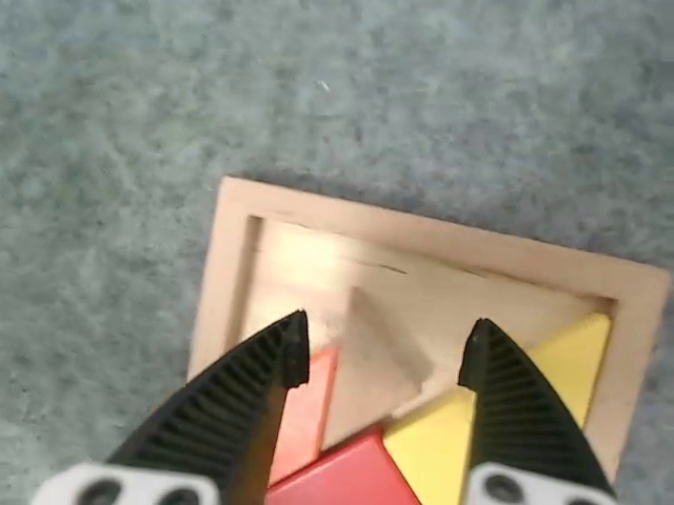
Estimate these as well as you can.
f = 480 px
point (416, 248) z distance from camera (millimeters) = 151
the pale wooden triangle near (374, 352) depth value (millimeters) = 159
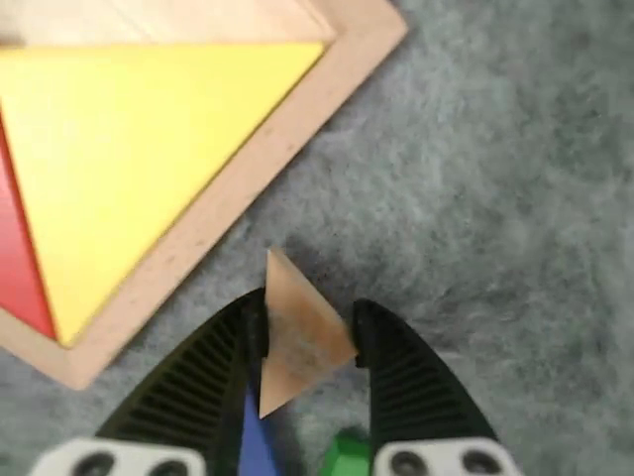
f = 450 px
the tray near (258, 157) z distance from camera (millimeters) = 122
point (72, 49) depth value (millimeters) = 115
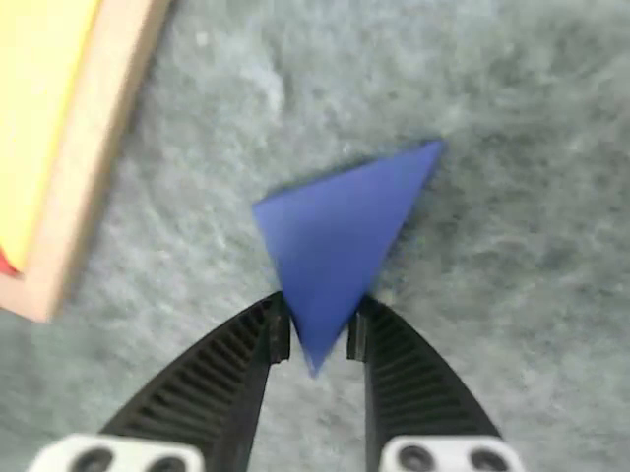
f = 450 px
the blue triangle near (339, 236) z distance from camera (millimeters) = 117
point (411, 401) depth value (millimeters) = 90
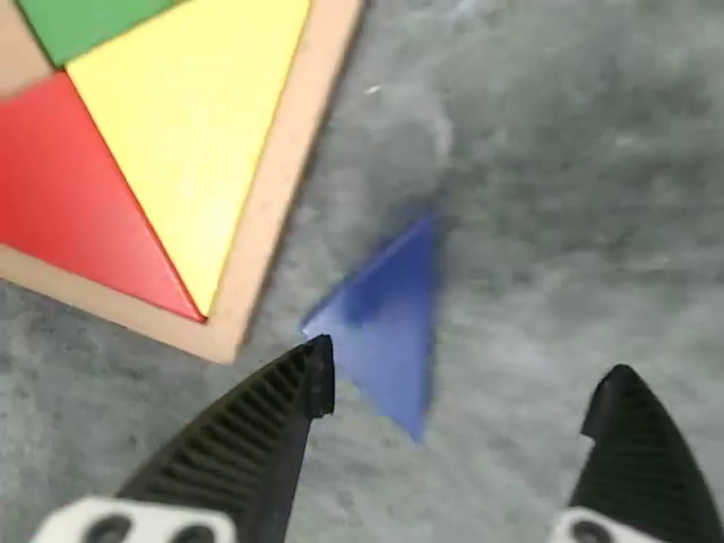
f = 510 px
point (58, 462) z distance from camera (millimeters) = 195
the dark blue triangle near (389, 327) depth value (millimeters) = 152
